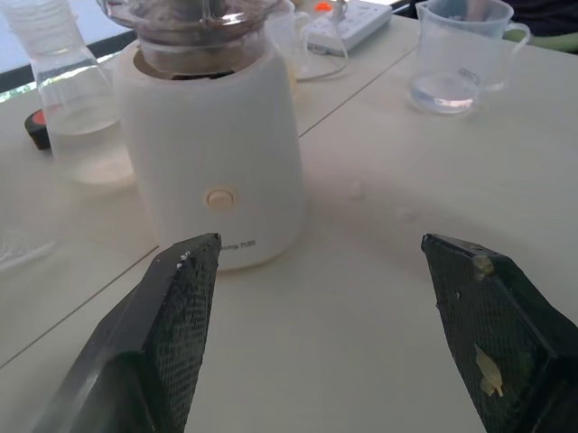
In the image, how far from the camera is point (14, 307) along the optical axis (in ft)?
0.915

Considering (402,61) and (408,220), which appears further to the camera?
(402,61)

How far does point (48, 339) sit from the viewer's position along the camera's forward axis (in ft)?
0.854

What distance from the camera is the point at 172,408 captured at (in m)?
0.063

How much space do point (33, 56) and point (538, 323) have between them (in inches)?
15.55

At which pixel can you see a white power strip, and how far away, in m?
(348, 23), 0.566 m

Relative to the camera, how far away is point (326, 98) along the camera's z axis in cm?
46.5

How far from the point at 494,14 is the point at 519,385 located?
474 millimetres

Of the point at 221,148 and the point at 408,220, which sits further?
the point at 408,220

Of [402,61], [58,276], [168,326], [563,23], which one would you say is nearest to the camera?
[168,326]

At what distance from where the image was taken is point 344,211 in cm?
32.8

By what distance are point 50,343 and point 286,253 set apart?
18.7 centimetres

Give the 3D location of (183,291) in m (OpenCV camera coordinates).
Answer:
(-0.020, 0.014, 0.070)

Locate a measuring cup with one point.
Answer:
[461,54]

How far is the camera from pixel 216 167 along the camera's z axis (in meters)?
0.224

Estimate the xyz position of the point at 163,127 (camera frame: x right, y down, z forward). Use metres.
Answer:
(-0.072, -0.053, 0.210)

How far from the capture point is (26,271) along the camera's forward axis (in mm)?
301

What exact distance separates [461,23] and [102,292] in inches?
17.03

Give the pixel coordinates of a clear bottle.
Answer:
[72,108]

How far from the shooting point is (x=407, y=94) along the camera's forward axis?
1.545ft
